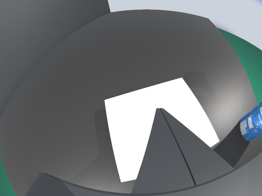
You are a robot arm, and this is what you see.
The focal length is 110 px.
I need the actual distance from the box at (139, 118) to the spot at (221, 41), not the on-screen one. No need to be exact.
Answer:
~51 centimetres
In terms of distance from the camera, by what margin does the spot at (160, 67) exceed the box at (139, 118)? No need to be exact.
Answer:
~9 centimetres
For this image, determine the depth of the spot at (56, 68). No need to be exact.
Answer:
~32 centimetres
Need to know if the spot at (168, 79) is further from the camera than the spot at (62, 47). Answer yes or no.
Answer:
no
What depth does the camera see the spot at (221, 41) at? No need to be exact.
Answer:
~30 centimetres
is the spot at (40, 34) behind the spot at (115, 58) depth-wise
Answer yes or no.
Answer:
yes
